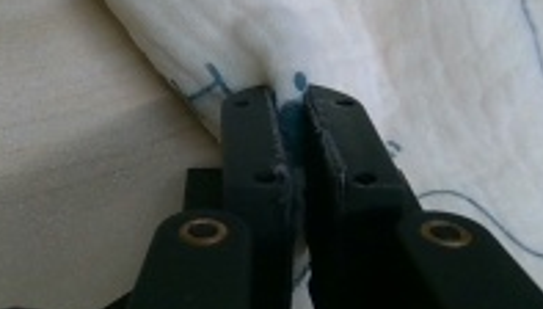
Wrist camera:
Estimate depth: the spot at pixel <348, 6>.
108 mm
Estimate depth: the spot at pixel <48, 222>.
98 mm
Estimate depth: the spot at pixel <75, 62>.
107 mm
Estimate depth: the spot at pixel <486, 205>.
106 mm
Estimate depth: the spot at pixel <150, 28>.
95 mm
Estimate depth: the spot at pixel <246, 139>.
83 mm
